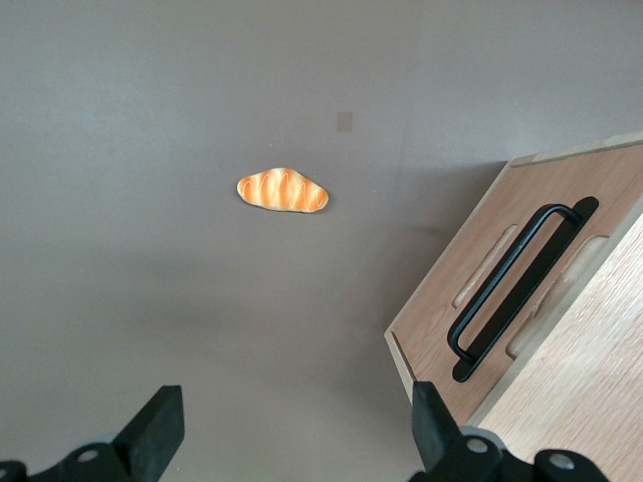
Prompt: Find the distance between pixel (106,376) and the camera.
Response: about 63.7 cm

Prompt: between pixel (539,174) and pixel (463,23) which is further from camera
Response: pixel (463,23)

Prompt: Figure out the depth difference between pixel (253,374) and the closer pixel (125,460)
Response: about 52.8 cm

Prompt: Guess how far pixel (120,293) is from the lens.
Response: about 62.0 cm

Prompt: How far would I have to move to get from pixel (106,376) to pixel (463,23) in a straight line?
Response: about 78.3 cm

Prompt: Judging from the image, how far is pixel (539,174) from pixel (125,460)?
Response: about 51.0 cm

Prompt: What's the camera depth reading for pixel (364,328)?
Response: about 62.5 cm

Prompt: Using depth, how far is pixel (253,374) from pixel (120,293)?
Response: about 25.0 cm

